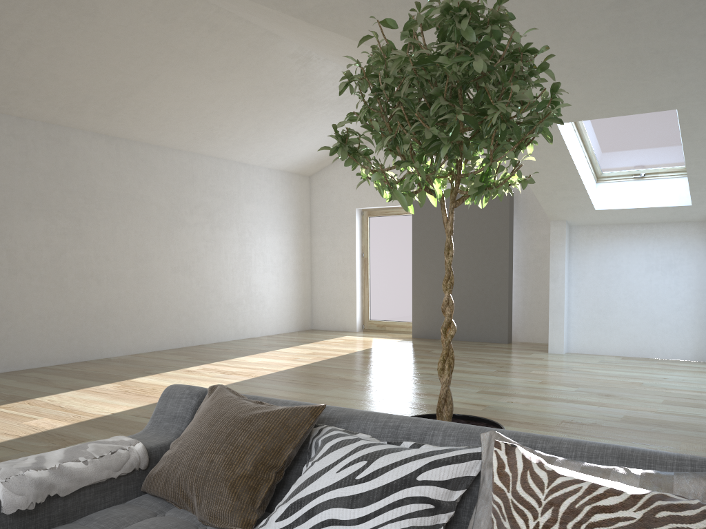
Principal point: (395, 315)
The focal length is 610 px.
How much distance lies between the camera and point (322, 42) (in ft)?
19.9

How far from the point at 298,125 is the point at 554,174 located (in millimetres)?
4078

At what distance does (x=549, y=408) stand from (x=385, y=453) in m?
3.55

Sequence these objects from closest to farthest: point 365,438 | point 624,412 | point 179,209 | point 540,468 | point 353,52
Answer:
point 540,468 → point 365,438 → point 624,412 → point 353,52 → point 179,209

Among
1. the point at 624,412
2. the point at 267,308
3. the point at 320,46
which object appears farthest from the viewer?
the point at 267,308

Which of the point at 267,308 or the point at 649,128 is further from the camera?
the point at 267,308

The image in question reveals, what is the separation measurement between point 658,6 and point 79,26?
499 centimetres

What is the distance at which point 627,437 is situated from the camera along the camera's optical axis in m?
4.03

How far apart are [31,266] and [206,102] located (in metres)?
2.81

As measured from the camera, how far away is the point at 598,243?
776cm

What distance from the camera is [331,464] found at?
1.56 metres

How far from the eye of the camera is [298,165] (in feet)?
34.1

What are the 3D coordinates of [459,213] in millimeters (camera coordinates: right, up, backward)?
(972, 1537, -9268)

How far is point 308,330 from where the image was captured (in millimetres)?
11074

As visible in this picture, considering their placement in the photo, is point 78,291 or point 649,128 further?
point 78,291

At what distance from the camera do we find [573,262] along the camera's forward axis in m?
7.93

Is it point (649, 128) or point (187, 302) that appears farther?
point (187, 302)

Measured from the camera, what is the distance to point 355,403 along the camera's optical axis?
5.04 m

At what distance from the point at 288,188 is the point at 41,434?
7081 mm

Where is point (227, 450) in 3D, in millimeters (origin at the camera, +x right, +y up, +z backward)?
(-474, -381, -1726)

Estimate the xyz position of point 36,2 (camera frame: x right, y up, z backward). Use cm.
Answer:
(-307, 268, -523)

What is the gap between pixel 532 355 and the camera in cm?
784

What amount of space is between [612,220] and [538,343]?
2.27m
